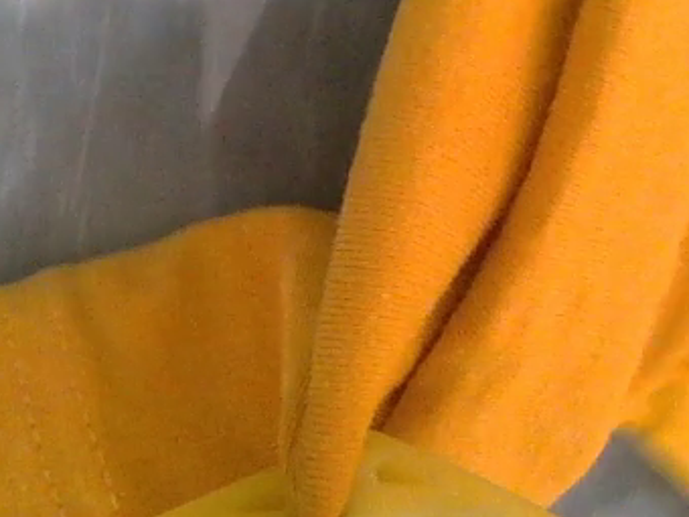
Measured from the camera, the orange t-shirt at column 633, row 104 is five inches away.
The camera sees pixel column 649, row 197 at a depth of five inches.
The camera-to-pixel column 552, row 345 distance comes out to five inches.
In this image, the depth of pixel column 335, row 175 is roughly five inches.
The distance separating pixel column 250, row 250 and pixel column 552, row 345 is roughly two inches.
